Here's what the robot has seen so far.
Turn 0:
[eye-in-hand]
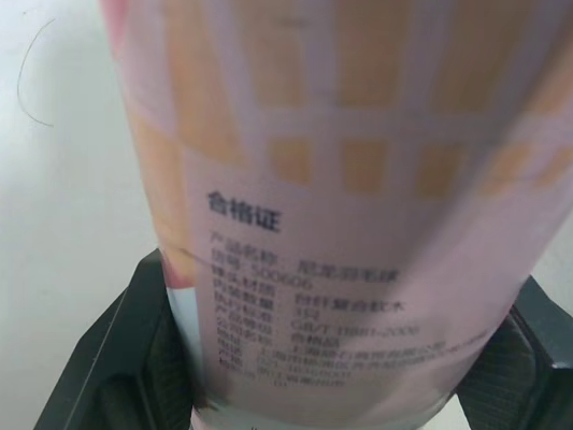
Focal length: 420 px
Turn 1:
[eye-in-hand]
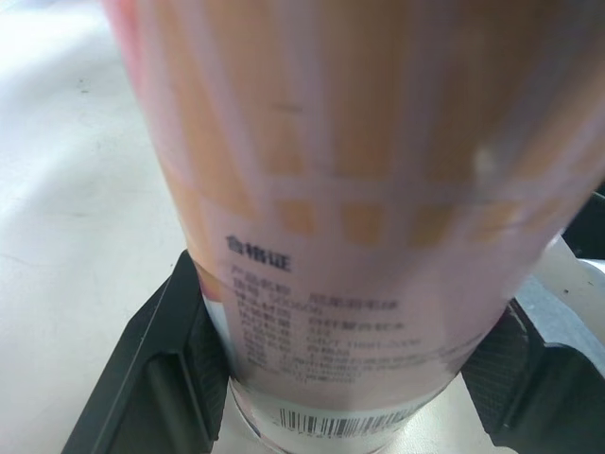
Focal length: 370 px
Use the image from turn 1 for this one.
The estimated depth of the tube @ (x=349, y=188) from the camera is 46 mm.
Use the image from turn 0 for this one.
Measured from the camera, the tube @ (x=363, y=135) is 43 mm away.
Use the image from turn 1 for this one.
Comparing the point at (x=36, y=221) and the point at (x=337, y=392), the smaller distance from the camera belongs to the point at (x=337, y=392).
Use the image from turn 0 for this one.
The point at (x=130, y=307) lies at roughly 63 mm from the camera.
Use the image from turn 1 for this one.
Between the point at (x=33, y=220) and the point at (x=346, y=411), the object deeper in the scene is the point at (x=33, y=220).
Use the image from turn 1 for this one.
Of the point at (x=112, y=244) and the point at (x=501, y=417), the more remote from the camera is the point at (x=112, y=244).
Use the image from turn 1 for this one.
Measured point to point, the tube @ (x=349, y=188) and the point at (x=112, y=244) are 119 mm apart.
